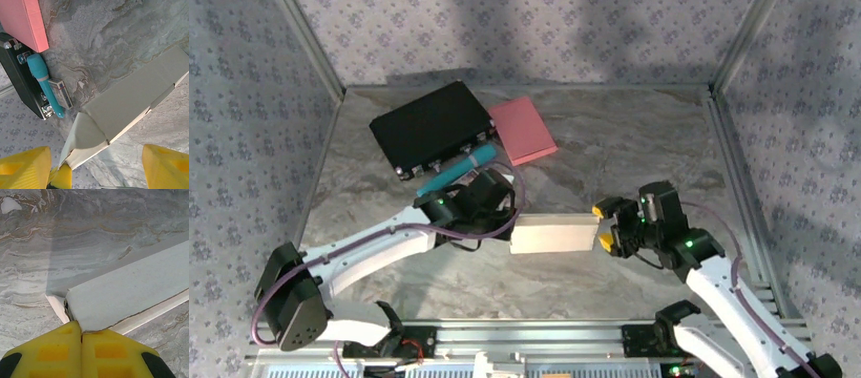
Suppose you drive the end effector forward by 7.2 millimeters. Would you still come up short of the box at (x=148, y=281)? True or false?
true
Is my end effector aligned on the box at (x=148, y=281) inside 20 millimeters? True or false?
false
